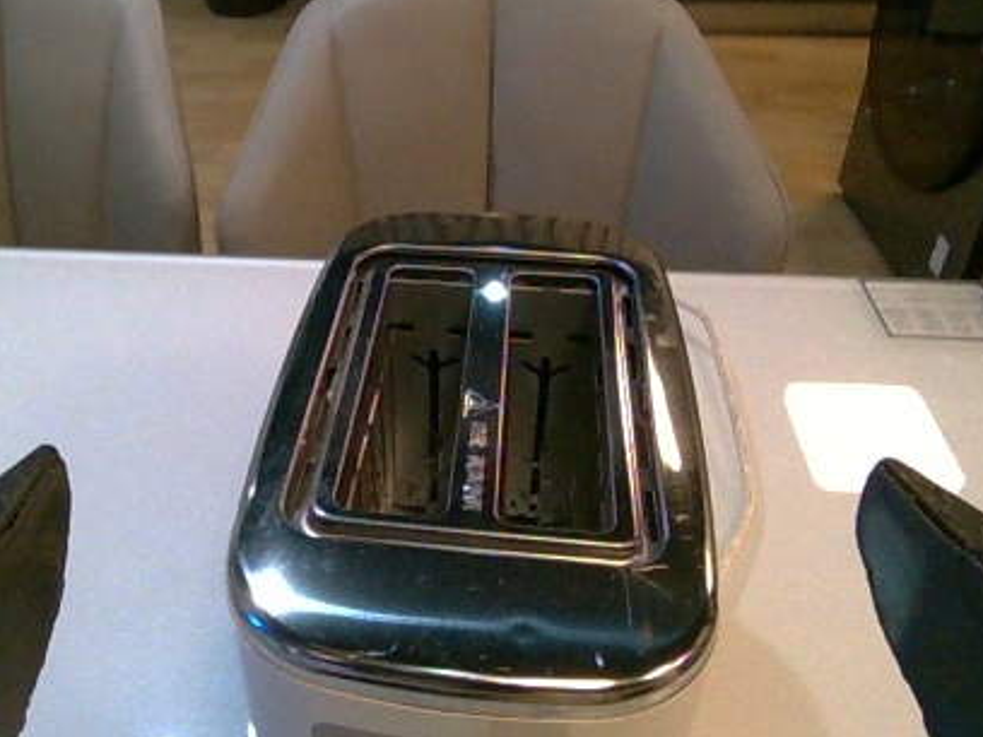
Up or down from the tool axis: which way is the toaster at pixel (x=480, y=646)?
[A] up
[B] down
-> [B]
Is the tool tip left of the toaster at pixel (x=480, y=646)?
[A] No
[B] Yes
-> [B]
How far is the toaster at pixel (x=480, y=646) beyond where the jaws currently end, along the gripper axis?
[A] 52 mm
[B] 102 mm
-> [B]
